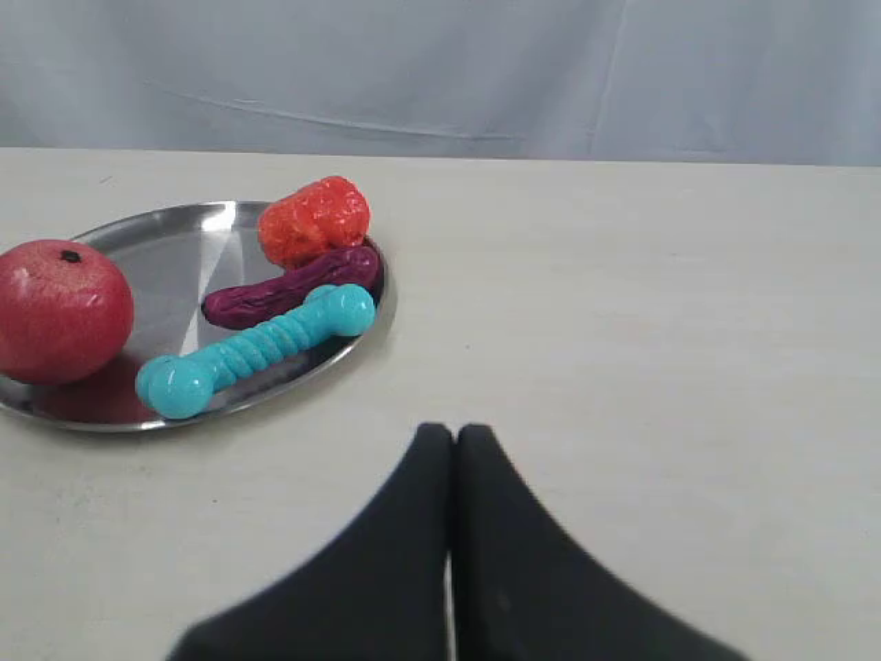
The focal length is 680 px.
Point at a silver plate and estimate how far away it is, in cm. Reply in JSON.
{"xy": [181, 227], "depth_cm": 54.9}
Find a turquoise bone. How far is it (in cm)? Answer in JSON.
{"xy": [255, 351], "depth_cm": 38.8}
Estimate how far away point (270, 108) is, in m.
0.955
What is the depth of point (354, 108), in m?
0.951
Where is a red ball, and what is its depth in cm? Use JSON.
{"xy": [62, 309], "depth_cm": 36.5}
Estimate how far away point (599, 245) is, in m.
0.533
